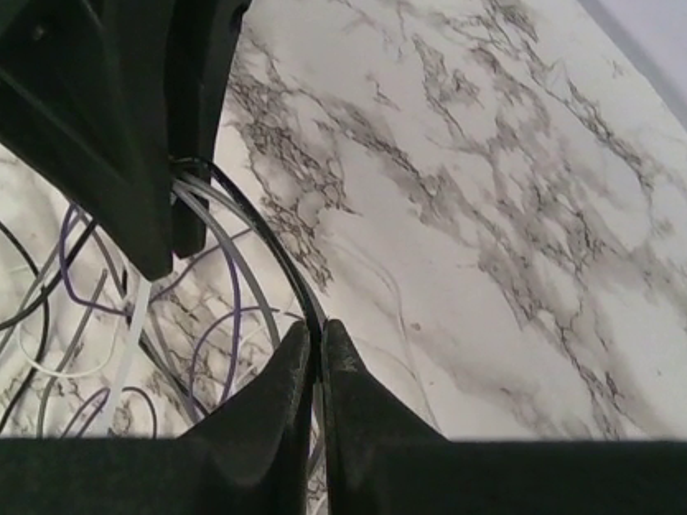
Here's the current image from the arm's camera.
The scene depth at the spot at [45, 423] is 310 mm.
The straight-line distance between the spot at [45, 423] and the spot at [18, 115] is 184 mm.
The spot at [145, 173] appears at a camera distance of 173 mm.
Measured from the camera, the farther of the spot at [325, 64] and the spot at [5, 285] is the spot at [325, 64].
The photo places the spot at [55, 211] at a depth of 358 mm.
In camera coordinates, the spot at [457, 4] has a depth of 500 mm.
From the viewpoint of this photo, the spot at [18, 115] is 183 mm away.
